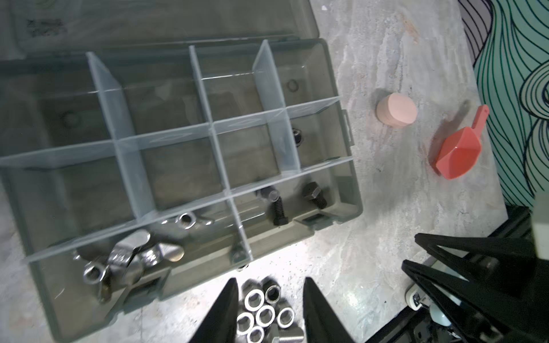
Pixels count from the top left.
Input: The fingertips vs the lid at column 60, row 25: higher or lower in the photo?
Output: lower
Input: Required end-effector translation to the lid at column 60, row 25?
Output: 195 millimeters left; 125 millimeters up; 163 millimeters forward
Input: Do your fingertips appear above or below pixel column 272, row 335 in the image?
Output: above
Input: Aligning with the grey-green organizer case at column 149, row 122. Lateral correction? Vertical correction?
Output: 124 millimeters left; 44 millimeters up
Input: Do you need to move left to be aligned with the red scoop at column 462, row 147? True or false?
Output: false
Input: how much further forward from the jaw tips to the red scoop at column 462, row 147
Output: 249 millimeters
